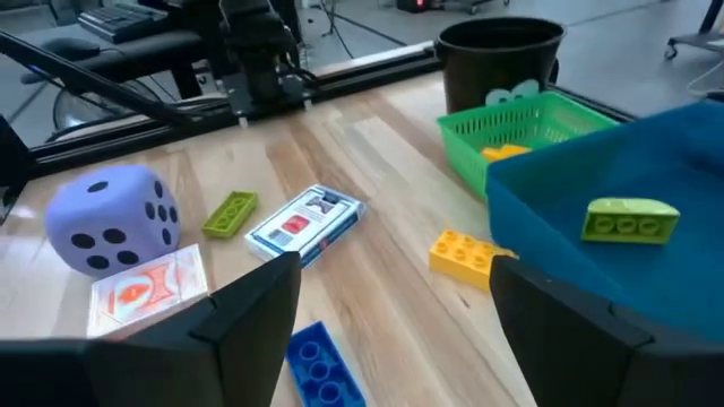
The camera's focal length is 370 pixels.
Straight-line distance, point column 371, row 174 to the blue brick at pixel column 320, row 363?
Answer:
24.7 centimeters
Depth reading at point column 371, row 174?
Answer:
43.7 centimeters
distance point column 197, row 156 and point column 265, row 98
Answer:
14.5 centimeters
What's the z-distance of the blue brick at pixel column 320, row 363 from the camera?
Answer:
23.6 centimeters
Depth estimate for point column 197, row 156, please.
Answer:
52.0 centimeters
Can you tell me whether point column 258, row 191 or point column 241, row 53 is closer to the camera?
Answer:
point column 258, row 191
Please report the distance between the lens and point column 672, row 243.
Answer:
30.7 centimeters
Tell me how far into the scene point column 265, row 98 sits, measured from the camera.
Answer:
58.9 centimeters
